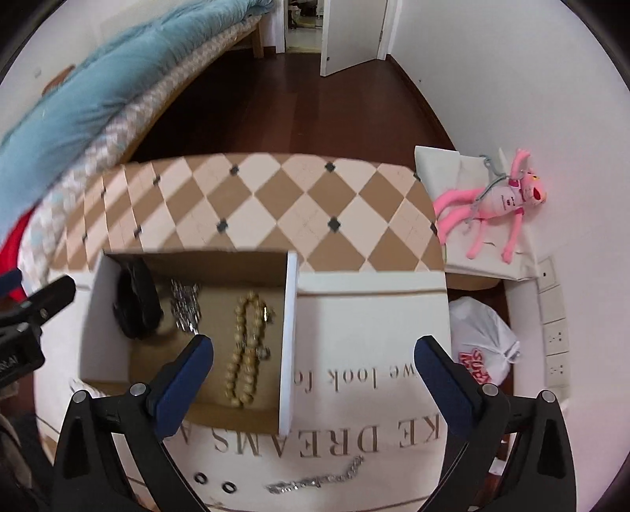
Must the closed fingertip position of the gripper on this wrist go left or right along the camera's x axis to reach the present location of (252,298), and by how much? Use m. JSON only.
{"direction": "left", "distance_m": 0.055}

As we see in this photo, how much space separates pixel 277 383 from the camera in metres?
0.19

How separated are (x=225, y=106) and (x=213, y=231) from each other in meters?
1.23

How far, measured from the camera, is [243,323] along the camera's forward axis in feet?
0.67

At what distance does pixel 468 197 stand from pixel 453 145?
1.661ft

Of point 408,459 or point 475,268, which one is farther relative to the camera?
point 475,268

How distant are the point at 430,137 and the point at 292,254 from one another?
4.129 feet

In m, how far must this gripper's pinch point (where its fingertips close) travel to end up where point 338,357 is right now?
0.09

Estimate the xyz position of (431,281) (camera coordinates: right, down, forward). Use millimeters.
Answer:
(124, 14, 233)

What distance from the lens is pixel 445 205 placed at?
0.56 m

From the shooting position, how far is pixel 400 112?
1.10 metres

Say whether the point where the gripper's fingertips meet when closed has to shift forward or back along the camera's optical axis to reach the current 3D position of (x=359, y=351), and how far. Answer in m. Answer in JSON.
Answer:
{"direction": "forward", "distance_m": 0.076}

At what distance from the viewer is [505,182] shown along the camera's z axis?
493 millimetres

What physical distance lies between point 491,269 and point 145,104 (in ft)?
3.28

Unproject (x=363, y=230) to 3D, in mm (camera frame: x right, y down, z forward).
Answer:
(53, -39, 252)

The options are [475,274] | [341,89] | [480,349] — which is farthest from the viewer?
[341,89]

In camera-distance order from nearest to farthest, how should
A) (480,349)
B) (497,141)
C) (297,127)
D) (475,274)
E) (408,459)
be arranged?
1. (408,459)
2. (480,349)
3. (475,274)
4. (497,141)
5. (297,127)

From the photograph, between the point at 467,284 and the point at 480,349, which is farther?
the point at 467,284

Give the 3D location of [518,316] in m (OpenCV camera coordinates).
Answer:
(0.634, 0.150, 0.539)

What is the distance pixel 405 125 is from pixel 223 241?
1.22m

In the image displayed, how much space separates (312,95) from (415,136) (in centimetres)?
61.5

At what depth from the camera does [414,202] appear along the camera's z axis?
271 mm

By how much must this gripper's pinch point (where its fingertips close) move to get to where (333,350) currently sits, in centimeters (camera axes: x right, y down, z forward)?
(1.7, 3.6, 7.6)

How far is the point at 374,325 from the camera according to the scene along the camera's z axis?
8.45 inches

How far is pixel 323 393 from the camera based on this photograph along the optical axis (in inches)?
7.49

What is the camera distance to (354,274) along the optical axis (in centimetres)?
23.3

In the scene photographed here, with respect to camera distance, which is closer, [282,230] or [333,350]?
[333,350]
